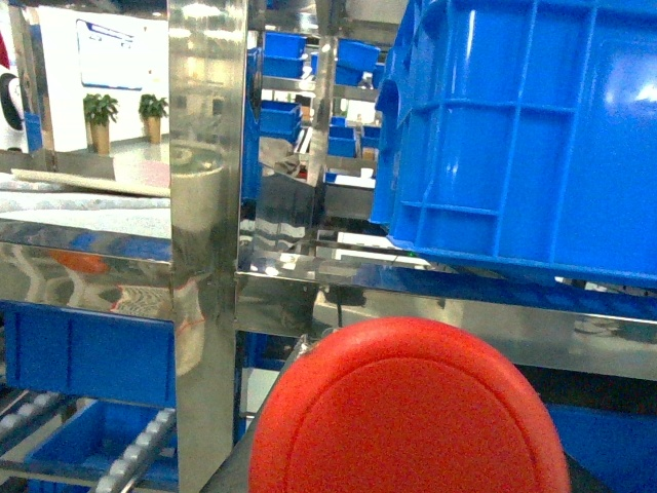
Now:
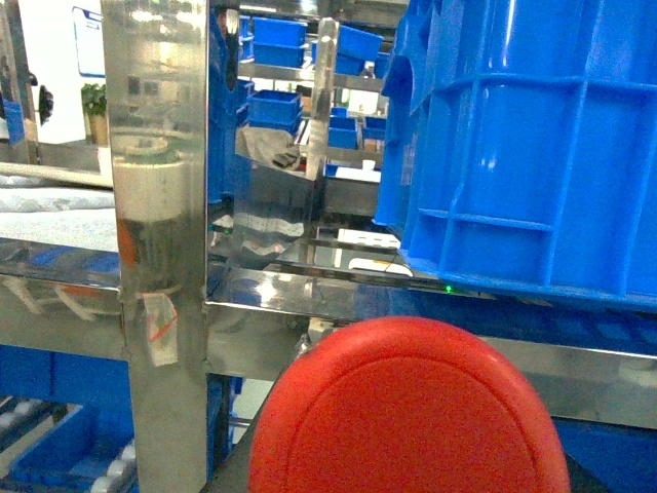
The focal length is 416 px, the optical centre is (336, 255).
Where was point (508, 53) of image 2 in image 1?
[464, 84]
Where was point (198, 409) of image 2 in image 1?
[228, 361]
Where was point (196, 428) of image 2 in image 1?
[226, 377]
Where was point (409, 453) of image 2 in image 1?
on the gripper
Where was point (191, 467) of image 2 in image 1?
[221, 411]
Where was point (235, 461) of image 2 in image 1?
on the gripper
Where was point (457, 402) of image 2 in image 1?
on the gripper
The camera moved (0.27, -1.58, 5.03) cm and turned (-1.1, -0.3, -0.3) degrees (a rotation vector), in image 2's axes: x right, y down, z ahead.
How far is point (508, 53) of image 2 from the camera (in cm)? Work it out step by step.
Match in image 1: (464, 84)
Lens distortion: small
With the camera's turn undone = (464, 84) rotated by (1.1, 0.3, 0.3) degrees = (468, 75)
Disparity in x = 468 - 508 = -40 px
Pixels from centre = 468 - 336 = 132 px
Depth = (focal length × move right - pixels from centre × move ahead) / disparity = (416 × 0.27 - 132 × 5.03) / (-40) = (112.32 - 663.96) / (-40) = -551.64 / (-40) = 13.8 cm
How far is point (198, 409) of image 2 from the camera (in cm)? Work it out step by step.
Match in image 1: (228, 361)
Lens distortion: small
With the camera's turn undone = (228, 361) rotated by (1.1, 0.3, 0.3) degrees = (230, 352)
Disparity in y = 352 - 409 = -57 px
Pixels from centre = 352 - 255 = 97 px
Depth = (focal length × move down - pixels from centre × move ahead) / disparity = (416 × (-1.58) - 97 × 5.03) / (-57) = (-657.28 - 487.91) / (-57) = -1145.19 / (-57) = 20.1 cm
